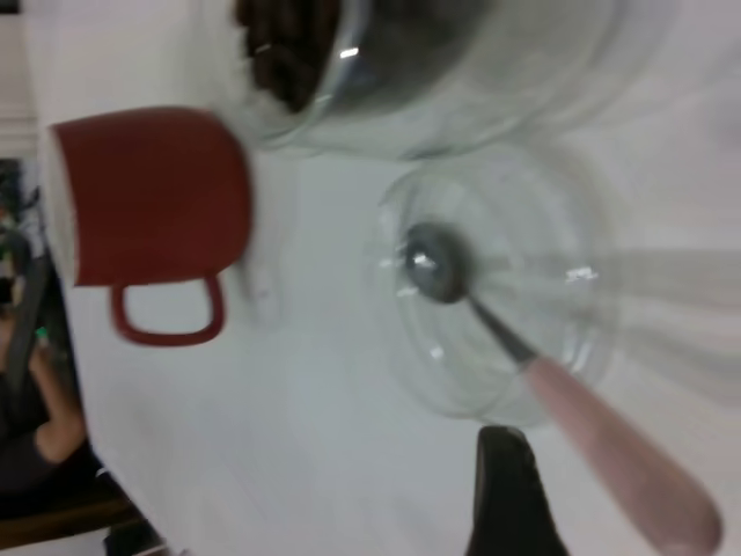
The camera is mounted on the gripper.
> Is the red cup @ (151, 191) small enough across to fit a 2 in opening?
nope
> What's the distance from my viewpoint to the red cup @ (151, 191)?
From the lens, the red cup @ (151, 191) is about 33.2 cm away.
